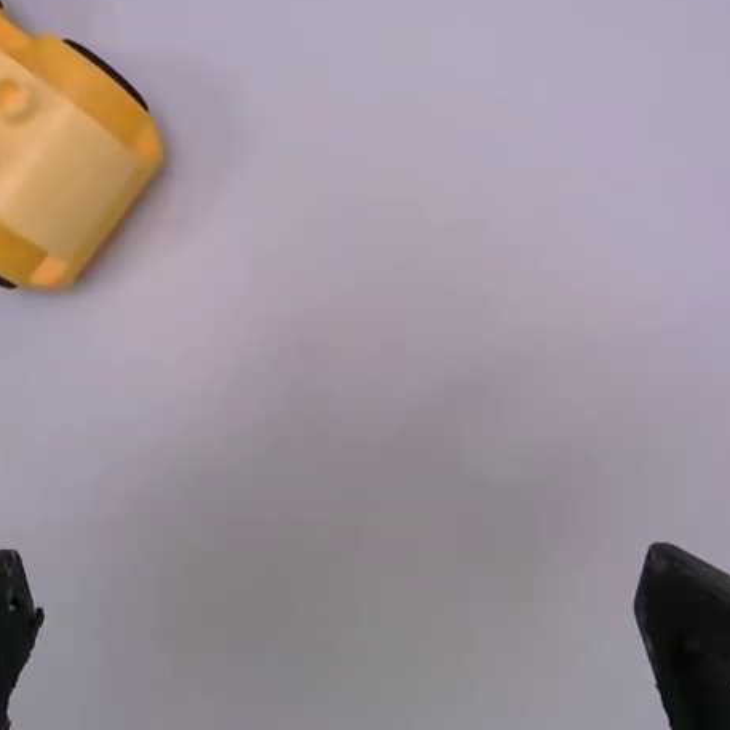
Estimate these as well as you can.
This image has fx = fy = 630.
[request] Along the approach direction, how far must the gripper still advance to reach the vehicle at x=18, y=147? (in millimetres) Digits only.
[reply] 75
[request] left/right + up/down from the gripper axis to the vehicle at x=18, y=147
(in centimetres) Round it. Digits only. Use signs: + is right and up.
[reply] [-7, 5]
